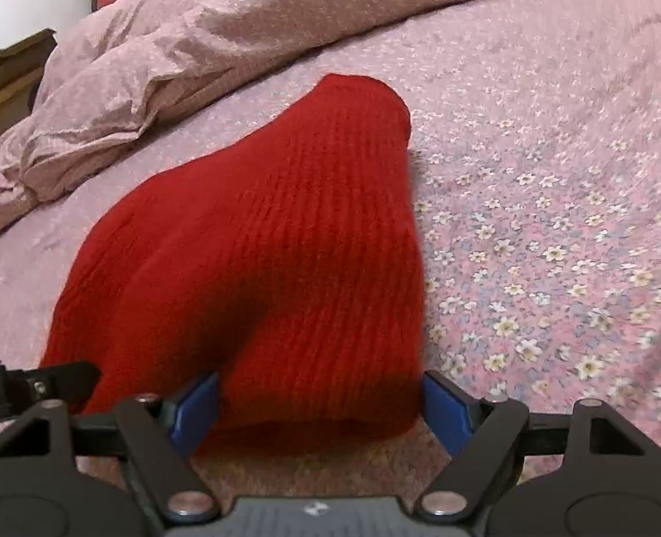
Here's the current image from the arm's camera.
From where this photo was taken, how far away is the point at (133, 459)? Estimated at 6.5 centimeters.
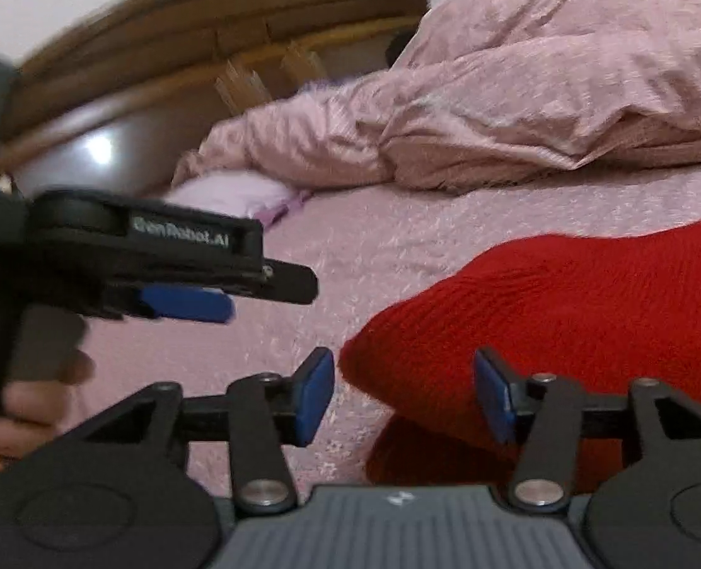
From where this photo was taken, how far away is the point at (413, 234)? Estimated at 57.2 centimeters.
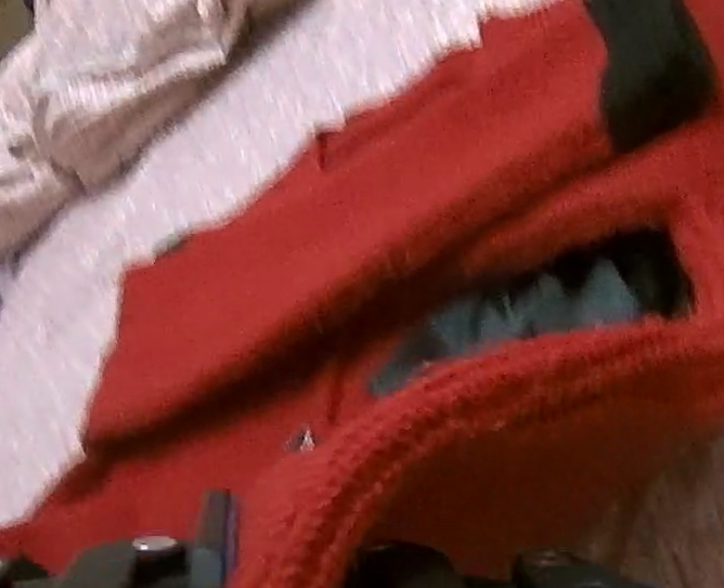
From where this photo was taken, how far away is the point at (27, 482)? Estimated at 56.1 centimeters.
